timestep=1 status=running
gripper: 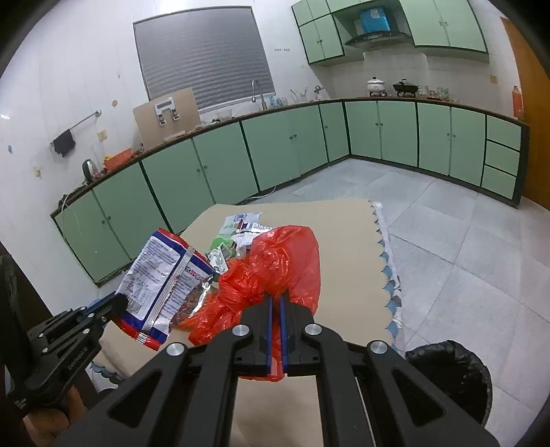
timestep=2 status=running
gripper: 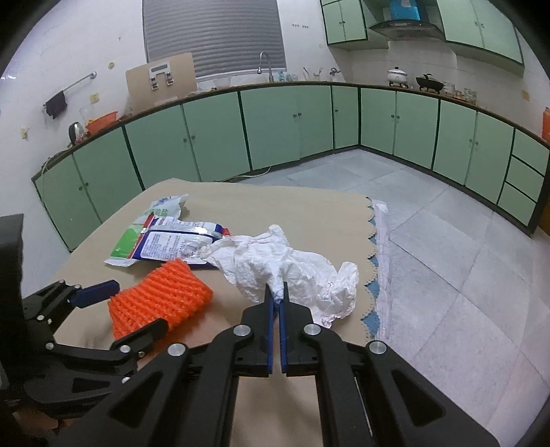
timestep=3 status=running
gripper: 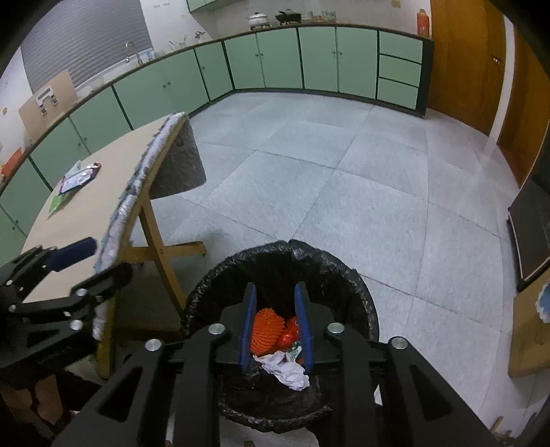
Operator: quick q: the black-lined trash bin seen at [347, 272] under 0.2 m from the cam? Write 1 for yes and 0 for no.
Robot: 0
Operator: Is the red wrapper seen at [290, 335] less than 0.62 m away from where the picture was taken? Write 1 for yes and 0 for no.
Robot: 1
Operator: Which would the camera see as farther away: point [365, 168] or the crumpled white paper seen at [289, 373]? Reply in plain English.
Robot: As for point [365, 168] and the crumpled white paper seen at [289, 373], the farther away is point [365, 168].
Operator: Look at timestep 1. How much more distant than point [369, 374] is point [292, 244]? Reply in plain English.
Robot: Measured from the camera, point [292, 244] sits behind point [369, 374] by 0.07 m.
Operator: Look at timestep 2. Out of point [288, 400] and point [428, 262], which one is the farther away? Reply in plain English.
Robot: From the camera's viewpoint, the farther of point [288, 400] and point [428, 262] is point [428, 262].
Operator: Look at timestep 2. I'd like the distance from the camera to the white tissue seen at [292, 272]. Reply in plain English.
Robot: Judging by eye, the white tissue seen at [292, 272] is 0.13 m from the camera.
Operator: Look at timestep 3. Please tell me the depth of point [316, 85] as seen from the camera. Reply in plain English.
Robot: The distance between the lens and point [316, 85] is 1.67 m.
